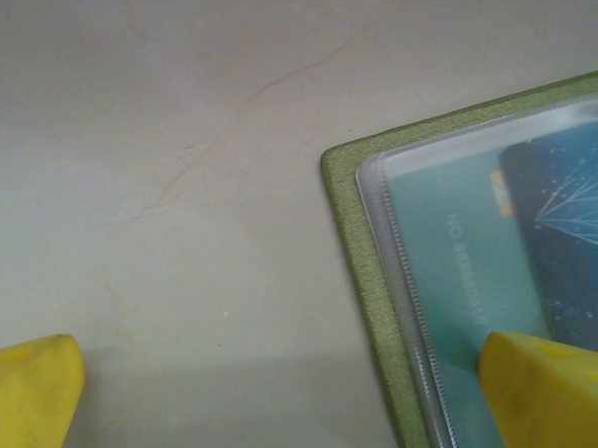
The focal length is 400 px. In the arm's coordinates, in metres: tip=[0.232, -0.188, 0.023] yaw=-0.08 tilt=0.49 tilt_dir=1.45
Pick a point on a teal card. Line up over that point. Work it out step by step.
Teal card: pixel (456, 269)
Where the gripper would land: (279, 341)
Gap right in the picture ≈ 0.045 m
Gap up in the picture ≈ 0.019 m
Picture right, in the arm's axes = (cos(yaw), sin(yaw)) = (cos(-0.08), sin(-0.08)) = (0.997, -0.080)
Picture up, in the arm's axes = (-sin(yaw), cos(yaw)) = (0.080, 0.997)
Move = gap right * picture right + gap up * picture up = 0.045 * (0.997, -0.080) + 0.019 * (0.080, 0.997) = (0.046, 0.015) m
Target = tip + move = (0.232, -0.188) + (0.046, 0.015) = (0.278, -0.173) m
Distance to move = sqrt(0.046^2 + 0.015^2) = 0.048 m
Already lined up (within 0.02 m)? 0.048 >= 0.02, so no
